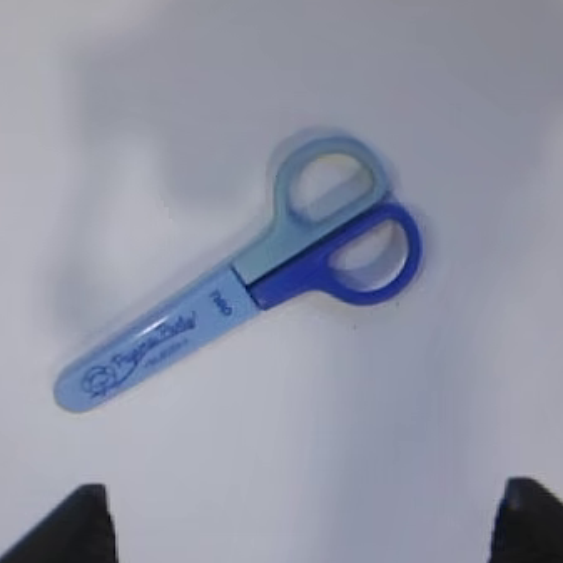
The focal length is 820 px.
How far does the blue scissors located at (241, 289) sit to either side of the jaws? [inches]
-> 0.6 inches left
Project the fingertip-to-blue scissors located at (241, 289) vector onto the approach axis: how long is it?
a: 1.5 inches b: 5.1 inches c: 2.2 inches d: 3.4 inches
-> b: 5.1 inches
